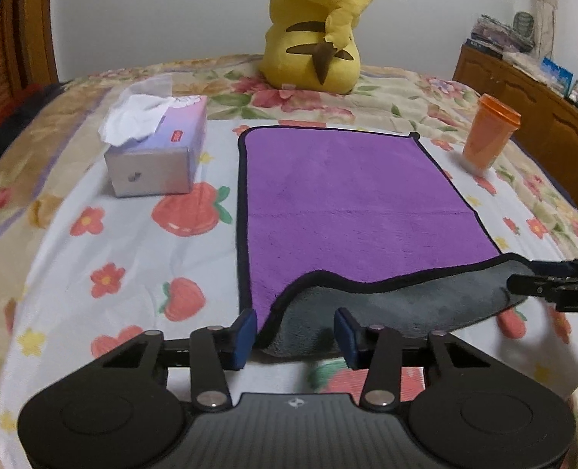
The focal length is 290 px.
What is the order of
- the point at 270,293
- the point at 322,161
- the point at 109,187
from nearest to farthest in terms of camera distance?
the point at 270,293
the point at 109,187
the point at 322,161

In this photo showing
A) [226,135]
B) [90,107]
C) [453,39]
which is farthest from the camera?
[453,39]

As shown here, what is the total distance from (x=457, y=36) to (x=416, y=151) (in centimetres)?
171.9

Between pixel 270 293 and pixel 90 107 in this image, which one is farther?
pixel 90 107

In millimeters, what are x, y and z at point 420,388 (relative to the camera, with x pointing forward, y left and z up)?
(164, -93, -108)

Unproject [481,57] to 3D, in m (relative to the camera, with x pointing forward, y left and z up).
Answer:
(1.199, -1.170, 1.127)

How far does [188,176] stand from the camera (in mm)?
267

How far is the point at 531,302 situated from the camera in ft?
0.741

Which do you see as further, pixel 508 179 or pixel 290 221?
pixel 508 179

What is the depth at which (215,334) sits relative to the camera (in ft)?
0.324

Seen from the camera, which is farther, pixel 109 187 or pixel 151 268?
pixel 109 187

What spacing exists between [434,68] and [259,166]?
72.63 inches

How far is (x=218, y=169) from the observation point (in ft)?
1.034

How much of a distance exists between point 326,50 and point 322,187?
0.382 m

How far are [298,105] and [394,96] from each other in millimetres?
314

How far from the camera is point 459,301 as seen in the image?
0.660 feet

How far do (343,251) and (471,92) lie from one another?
1.041m

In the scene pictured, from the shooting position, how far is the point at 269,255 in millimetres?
230

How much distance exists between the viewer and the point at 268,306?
19.9 centimetres

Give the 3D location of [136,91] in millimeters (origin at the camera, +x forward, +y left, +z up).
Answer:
(274, 183, 174)

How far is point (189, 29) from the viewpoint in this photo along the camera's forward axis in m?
1.152

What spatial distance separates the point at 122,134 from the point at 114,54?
5.012 ft

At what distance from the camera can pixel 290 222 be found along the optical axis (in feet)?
0.855
